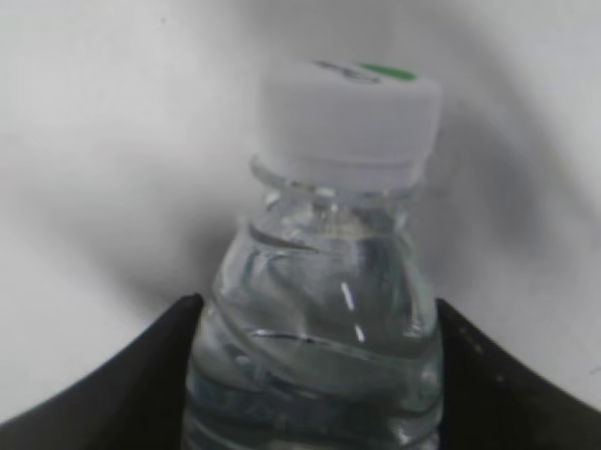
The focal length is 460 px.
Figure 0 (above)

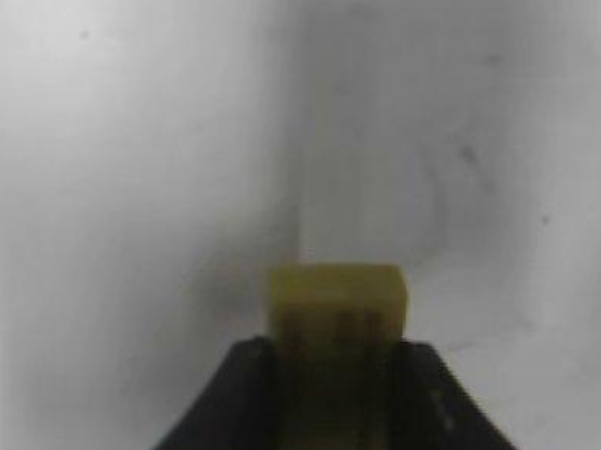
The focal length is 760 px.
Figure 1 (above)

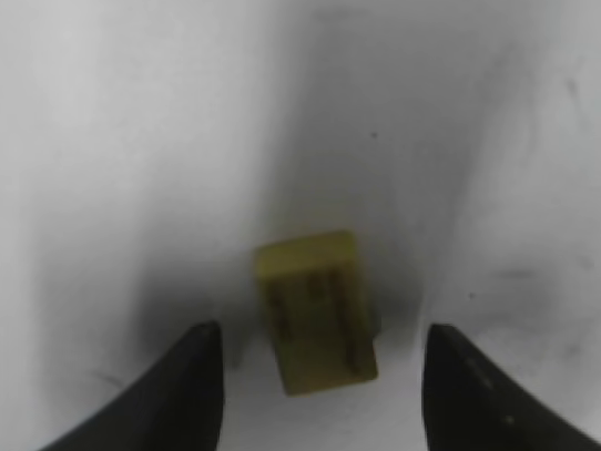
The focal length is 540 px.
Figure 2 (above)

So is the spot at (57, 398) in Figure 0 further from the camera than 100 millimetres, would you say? Nope
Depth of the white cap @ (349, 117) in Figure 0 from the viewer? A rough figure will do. About 114 millimetres
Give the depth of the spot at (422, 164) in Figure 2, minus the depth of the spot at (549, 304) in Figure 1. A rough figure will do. -55 millimetres
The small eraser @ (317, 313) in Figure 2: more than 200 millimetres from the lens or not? Nope
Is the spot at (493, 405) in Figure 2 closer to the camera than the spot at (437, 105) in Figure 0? Yep
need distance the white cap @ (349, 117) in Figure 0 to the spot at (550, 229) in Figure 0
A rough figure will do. About 68 millimetres
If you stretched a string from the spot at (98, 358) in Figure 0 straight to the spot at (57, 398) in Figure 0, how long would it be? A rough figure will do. About 75 millimetres
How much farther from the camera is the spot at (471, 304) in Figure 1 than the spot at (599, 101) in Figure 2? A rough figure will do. 57 millimetres
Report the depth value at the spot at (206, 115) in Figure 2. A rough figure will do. About 106 millimetres
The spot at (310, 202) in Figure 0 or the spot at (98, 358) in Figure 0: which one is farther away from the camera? The spot at (98, 358) in Figure 0
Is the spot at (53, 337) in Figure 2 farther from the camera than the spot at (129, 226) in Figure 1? Nope
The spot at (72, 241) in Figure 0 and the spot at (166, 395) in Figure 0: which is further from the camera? The spot at (72, 241) in Figure 0
